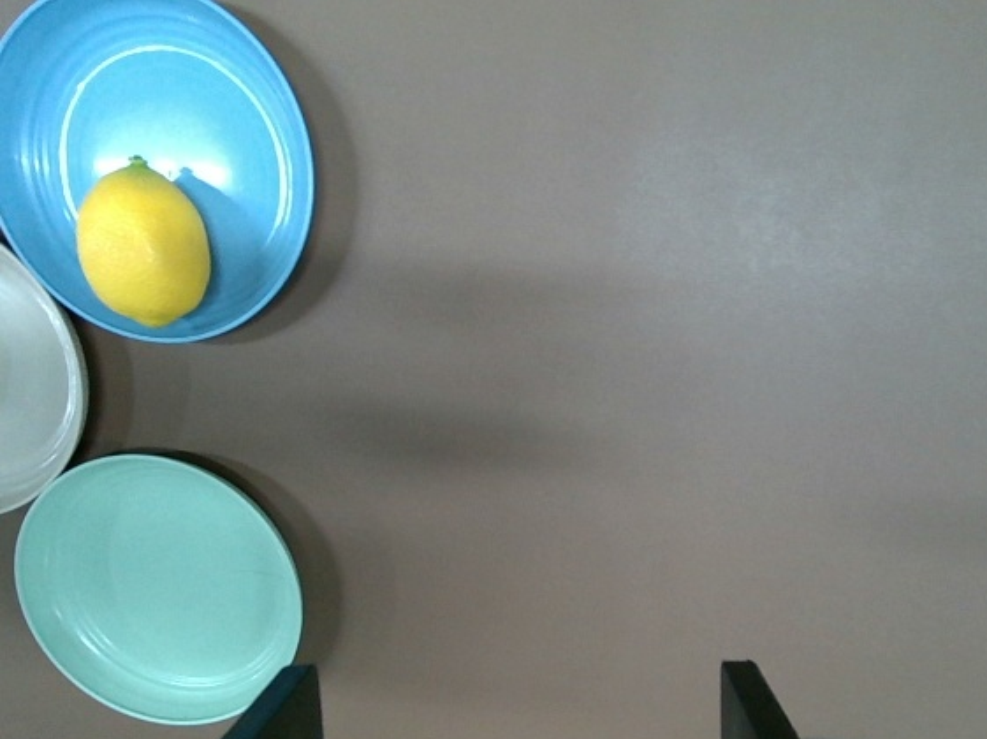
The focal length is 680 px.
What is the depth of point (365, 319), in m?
0.422
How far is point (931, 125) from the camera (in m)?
0.372
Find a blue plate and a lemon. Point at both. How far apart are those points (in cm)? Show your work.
Blue plate: pixel (104, 85), depth ≈ 39.4 cm
Lemon: pixel (145, 245), depth ≈ 36.0 cm
Offset across the image ≈ 11.2 cm
Depth offset = 39.4 - 36.0 = 3.4 cm
Total distance = √(offset across the image² + depth offset²) = √(11.2² + 3.4²) = 11.7 cm
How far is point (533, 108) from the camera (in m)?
0.386
